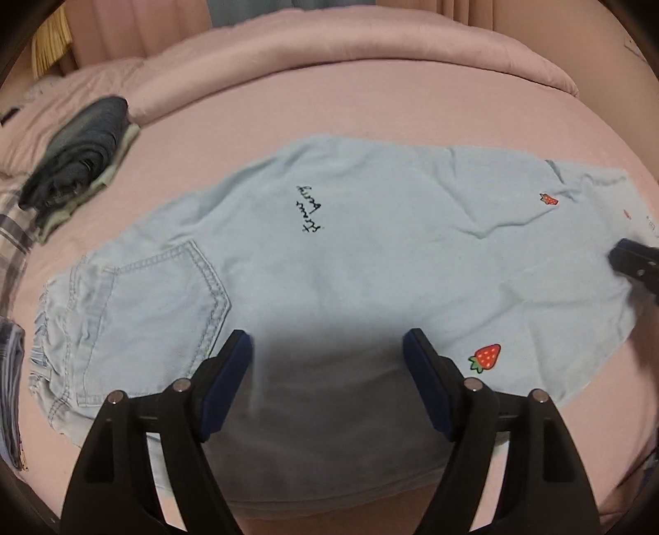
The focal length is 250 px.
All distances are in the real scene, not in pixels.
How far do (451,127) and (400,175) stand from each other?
9.8 centimetres

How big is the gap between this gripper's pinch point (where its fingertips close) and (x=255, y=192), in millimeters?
95

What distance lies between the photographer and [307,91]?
0.260 m

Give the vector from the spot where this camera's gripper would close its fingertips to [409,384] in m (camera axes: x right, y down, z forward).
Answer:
(0.033, 0.014, -0.036)

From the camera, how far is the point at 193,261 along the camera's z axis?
126 millimetres

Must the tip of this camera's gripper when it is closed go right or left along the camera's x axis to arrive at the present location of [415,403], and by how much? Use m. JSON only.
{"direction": "right", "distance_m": 0.036}

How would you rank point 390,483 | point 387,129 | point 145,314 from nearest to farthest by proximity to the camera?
point 390,483, point 145,314, point 387,129

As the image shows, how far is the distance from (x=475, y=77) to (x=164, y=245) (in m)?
0.512

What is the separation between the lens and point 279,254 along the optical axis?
4.89 inches

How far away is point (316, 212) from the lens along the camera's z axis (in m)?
0.134

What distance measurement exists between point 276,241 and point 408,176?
0.285ft

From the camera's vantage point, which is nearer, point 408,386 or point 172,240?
point 408,386

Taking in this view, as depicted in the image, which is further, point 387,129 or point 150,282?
point 387,129

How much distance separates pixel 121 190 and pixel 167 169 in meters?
0.072

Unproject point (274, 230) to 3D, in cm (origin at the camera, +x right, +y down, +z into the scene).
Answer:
(-2.9, -2.0, 13.1)

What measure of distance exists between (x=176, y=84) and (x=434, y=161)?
44.5 cm

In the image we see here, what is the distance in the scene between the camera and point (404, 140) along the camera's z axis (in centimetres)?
16.6

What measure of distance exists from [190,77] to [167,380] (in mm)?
462

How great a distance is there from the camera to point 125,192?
0.629 ft

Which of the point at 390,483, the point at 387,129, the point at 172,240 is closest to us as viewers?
the point at 390,483

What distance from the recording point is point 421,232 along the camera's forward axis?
122mm

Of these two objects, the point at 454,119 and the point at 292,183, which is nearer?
the point at 292,183

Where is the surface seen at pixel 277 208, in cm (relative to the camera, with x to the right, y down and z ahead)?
(-2.9, -3.4, 13.8)

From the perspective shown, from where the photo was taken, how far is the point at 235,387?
0.289 feet

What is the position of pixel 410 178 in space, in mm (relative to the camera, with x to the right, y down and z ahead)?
(48, -54, 141)

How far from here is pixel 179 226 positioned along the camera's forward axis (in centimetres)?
14.1

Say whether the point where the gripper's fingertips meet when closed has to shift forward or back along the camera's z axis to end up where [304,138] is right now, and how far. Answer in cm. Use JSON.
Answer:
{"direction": "forward", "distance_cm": 4.7}
